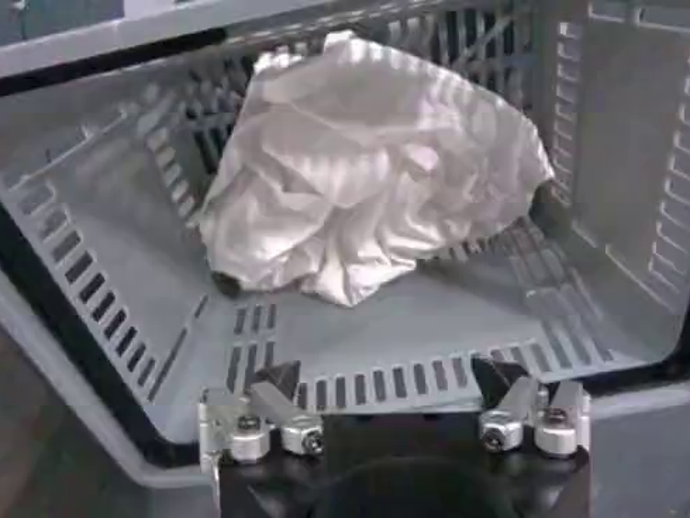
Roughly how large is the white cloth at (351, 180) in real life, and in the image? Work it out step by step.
Physical size ≈ 26.2 cm
Opposite edges: (232, 135), (493, 234)
Apparent size = √((493 - 232)² + (234 - 135)²) = 279 px
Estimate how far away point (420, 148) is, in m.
0.372
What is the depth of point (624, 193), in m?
0.371
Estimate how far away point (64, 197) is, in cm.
28.7
